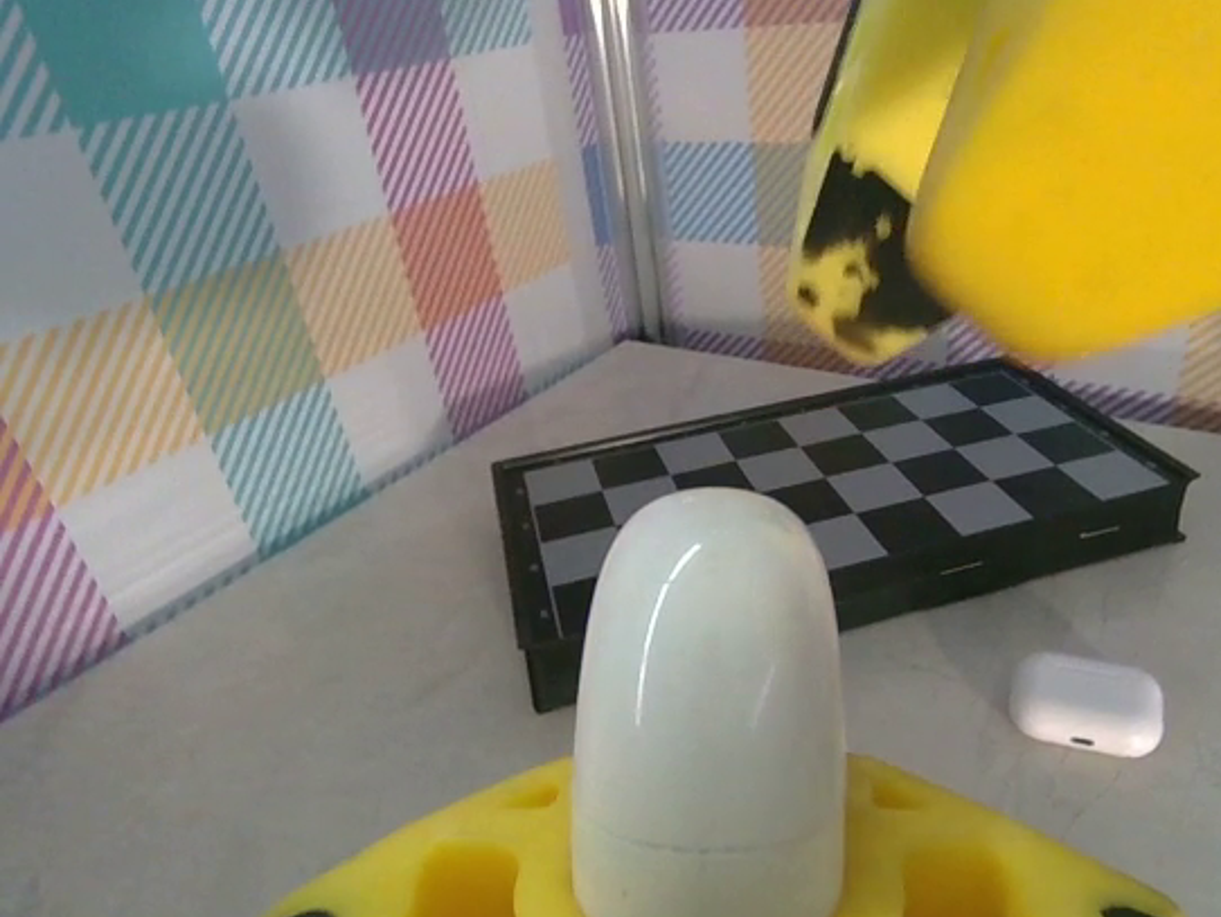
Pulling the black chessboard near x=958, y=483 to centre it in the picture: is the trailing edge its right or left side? right
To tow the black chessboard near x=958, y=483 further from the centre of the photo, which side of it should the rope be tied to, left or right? right
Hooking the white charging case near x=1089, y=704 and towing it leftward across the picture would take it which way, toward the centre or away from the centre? toward the centre
